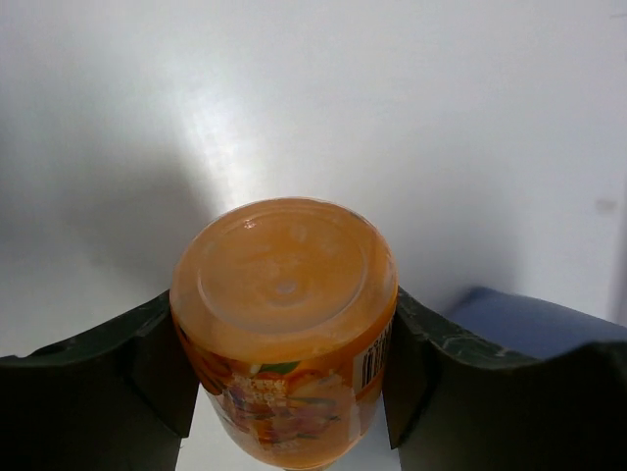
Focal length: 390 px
Need to know if the orange bottle seen at (x=285, y=314) is further from the camera than the surface at (x=112, y=78). Return JSON.
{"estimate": false}
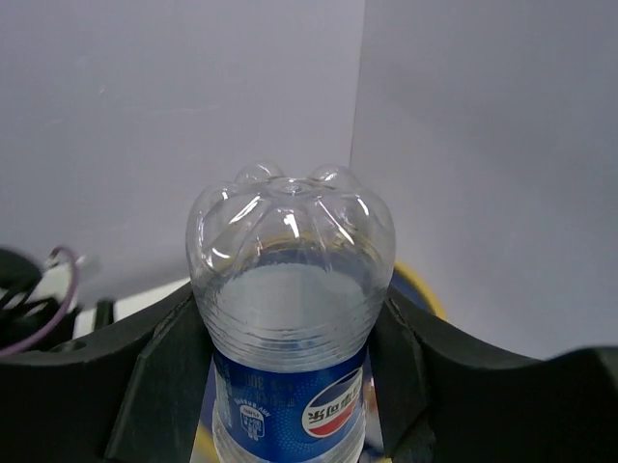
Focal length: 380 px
Need to know if the surface at (x=392, y=35) is further from the camera than the surface at (x=267, y=381). Return JSON.
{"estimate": true}
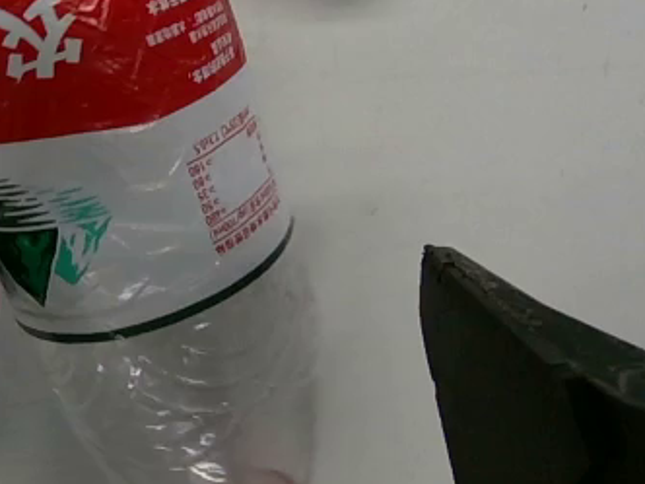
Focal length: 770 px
Need to know if the surface at (x=164, y=368) is further from the camera than the surface at (x=513, y=473). Return JSON.
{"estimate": true}
